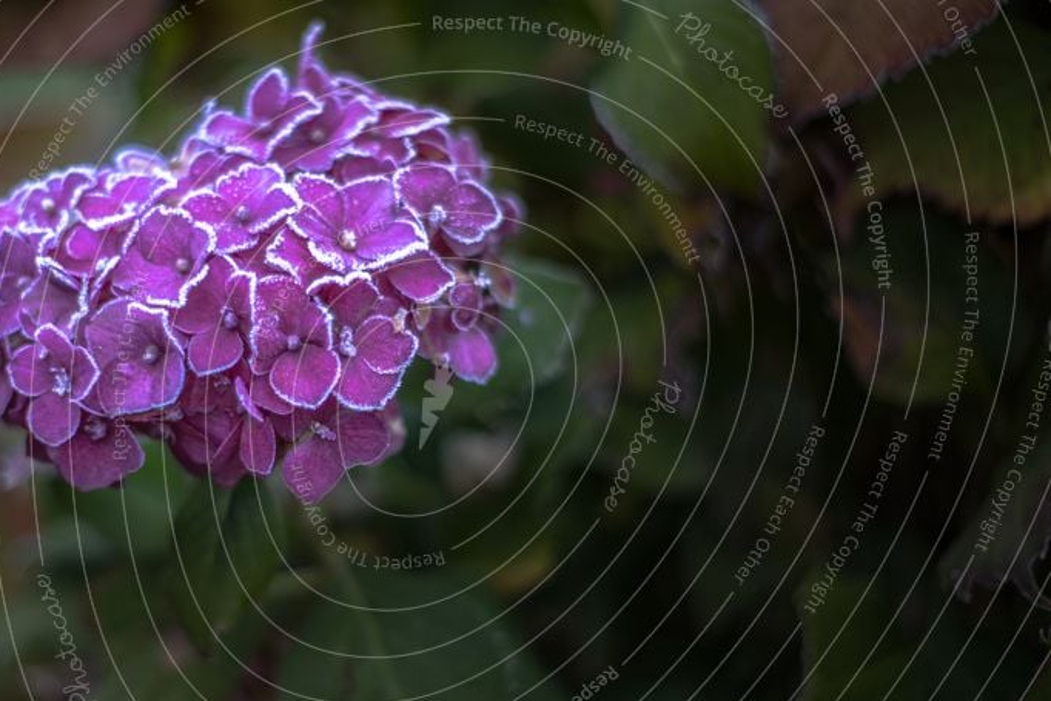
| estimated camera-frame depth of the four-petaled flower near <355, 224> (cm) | 46 |
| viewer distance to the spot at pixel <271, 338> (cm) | 44 |
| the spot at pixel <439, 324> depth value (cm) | 48 |
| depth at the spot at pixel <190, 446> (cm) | 46 |
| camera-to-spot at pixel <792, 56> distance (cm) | 51 |
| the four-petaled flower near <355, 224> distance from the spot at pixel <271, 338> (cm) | 4 |
